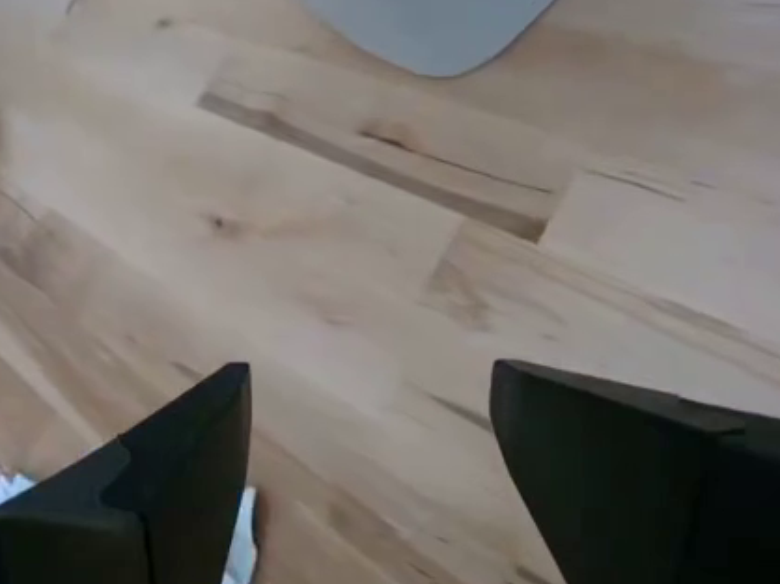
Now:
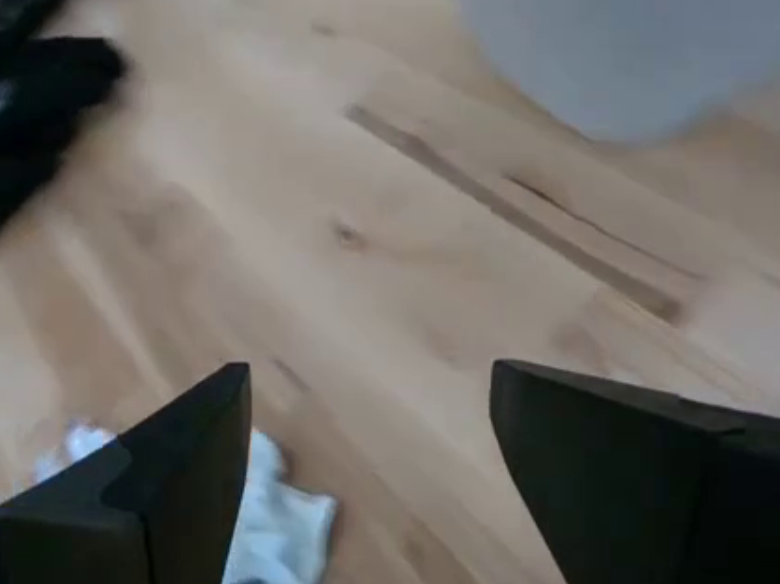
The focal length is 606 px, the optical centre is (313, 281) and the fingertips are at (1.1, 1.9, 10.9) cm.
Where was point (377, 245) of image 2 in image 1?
[250, 227]
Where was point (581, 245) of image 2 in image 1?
[438, 183]
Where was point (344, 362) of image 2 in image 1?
[239, 350]
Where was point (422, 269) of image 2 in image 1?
[295, 240]
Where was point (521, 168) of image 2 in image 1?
[370, 121]
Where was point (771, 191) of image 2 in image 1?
[598, 93]
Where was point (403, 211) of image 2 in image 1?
[269, 188]
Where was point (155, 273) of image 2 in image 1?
[46, 305]
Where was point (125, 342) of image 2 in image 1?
[30, 381]
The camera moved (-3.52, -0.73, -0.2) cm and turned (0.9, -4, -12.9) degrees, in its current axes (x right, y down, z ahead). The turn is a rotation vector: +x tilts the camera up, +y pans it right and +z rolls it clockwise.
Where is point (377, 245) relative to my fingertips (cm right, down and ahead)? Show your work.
Same point in image 1: (250, 227)
Lens distortion: small
With the camera's turn undone = (250, 227) rotated by (-0.9, 4, 12.9) degrees = (305, 229)
Parallax in x = 305 - 377 = -72 px
Pixels from centre = 305 - 313 = -8 px
Depth = (focal length * move right - pixels from centre * move ahead) / parallax = (606 * (-3.52) - (-8) * (-0.2)) / (-72) = (-2133.12 - 1.6) / (-72) = -2134.72 / (-72) = 29.6 cm
Right of the camera = (x - centre x) * depth / focal length = (377 - 313) * 29.6 / 606 = 3.1 cm
Down from the camera = (y - centre y) * depth / focal length = (245 - 281) * 29.6 / 606 = -1.8 cm
Offset = (right, down, depth) - fingertips = (3.1, -1.8, 29.6) - (1.1, 1.9, 10.9) = (2.0, -3.7, 18.7) cm
Between the fingers? no
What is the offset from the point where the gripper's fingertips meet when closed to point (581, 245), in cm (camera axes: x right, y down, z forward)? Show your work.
Same point in image 1: (438, 183)
Lens distortion: small
With the camera's turn undone = (438, 183) rotated by (-0.9, 4, 12.9) degrees = (500, 227)
Parallax in x = 500 - 581 = -81 px
Pixels from centre = 500 - 313 = 187 px
Depth = (focal length * move right - pixels from centre * move ahead) / parallax = (606 * (-3.52) - 187 * (-0.2)) / (-81) = (-2133.12 - (-37.4)) / (-81) = -2095.72 / (-81) = 25.9 cm
Right of the camera = (x - centre x) * depth / focal length = (581 - 313) * 25.9 / 606 = 11.5 cm
Down from the camera = (y - centre y) * depth / focal length = (245 - 281) * 25.9 / 606 = -1.5 cm
Offset = (right, down, depth) - fingertips = (11.5, -1.5, 25.9) - (1.1, 1.9, 10.9) = (10.4, -3.4, 15.0) cm
Between the fingers? no
